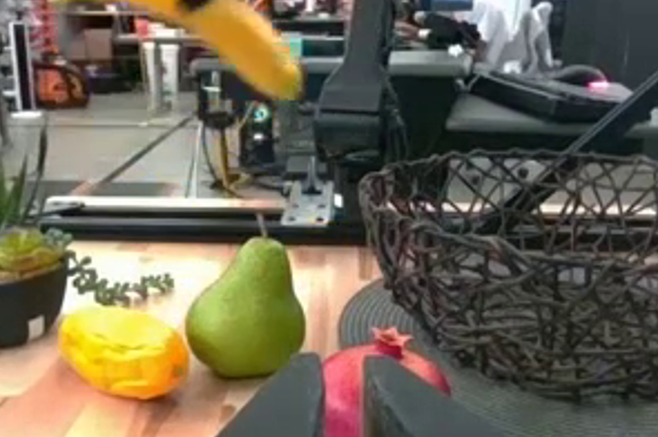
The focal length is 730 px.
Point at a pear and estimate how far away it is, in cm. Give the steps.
Pixel: (244, 326)
Edges: (210, 366), (291, 274)
Span in pixels = sqrt((291 - 210)^2 + (366 - 274)^2) = 123 px
Real span: about 8.4 cm
Depth = focal length * real span / span in pixels = 730 * 8.4 / 123 = 49.9 cm
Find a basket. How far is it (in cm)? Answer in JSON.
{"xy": [607, 293], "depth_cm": 40.4}
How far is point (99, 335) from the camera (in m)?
0.484
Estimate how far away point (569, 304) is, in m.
0.403
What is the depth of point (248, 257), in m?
0.498
